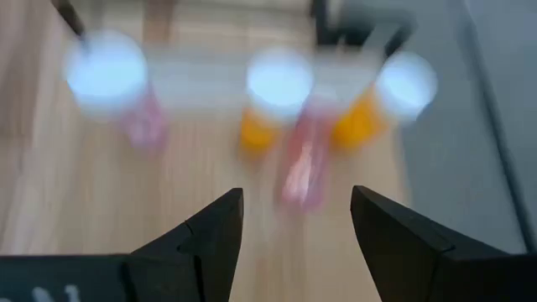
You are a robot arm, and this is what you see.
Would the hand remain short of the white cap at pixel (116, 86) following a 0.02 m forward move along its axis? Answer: Yes
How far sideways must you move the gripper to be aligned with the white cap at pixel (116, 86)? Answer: Left by 0.090 m
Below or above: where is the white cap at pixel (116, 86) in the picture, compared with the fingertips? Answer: Above
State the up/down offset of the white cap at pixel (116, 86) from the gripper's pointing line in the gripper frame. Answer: Up by 0.038 m
